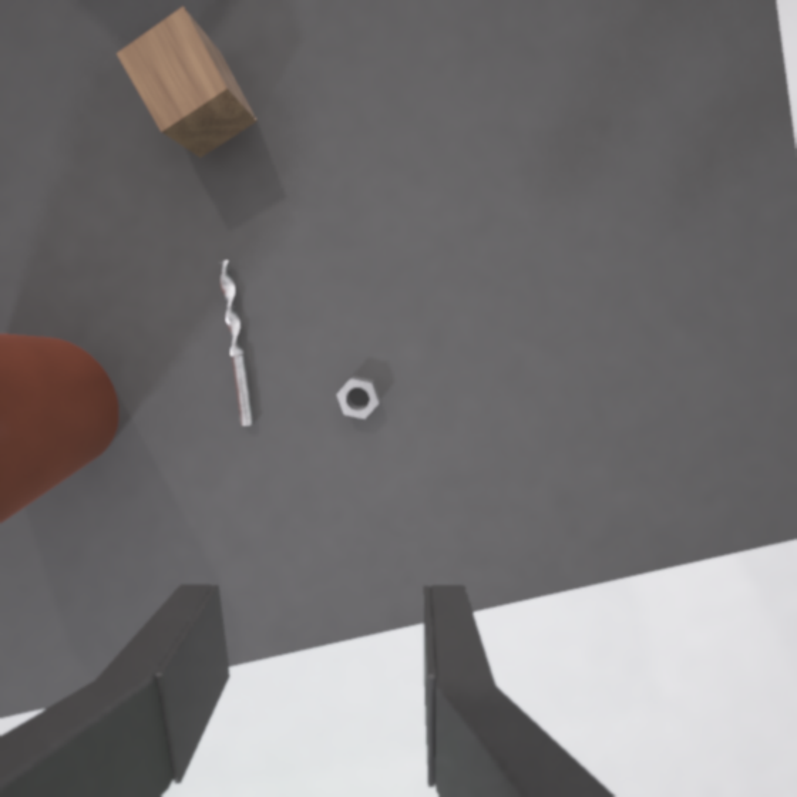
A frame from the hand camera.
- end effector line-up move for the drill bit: left by 2.3 inches and up by 1.7 inches
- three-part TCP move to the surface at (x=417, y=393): right by 0.8 inches, up by 0.9 inches and forward by 4.6 inches
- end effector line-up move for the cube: left by 2.3 inches and up by 5.4 inches
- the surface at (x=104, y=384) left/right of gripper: left
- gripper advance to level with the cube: 3.8 inches
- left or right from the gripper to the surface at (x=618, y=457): right
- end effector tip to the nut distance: 4.4 inches
